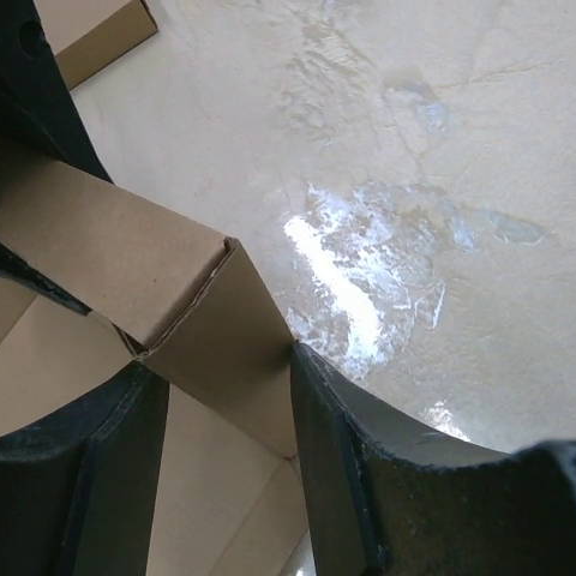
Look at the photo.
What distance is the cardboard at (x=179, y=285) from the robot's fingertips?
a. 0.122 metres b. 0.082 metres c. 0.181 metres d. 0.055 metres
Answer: d. 0.055 metres
